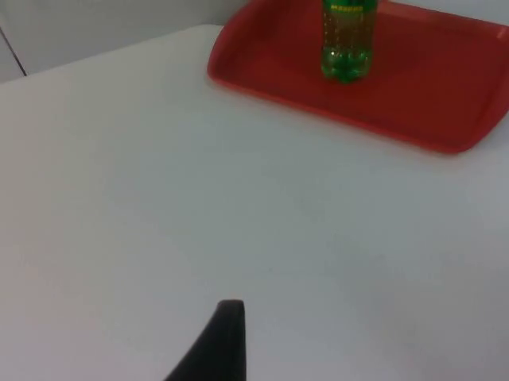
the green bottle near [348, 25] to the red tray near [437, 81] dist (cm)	14
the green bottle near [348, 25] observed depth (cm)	56
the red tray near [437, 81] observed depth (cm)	61
